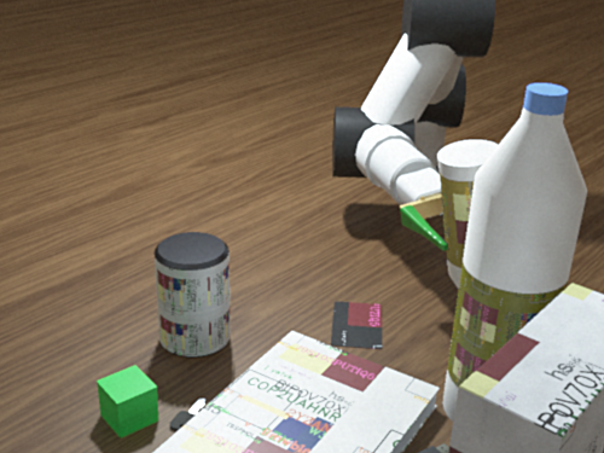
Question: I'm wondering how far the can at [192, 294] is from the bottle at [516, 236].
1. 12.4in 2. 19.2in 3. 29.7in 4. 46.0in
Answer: 1. 12.4in

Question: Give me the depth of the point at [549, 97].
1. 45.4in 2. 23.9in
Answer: 2. 23.9in

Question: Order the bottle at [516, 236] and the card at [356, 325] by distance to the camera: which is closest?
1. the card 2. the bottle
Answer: 2. the bottle

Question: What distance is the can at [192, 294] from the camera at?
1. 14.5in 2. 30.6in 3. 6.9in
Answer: 2. 30.6in

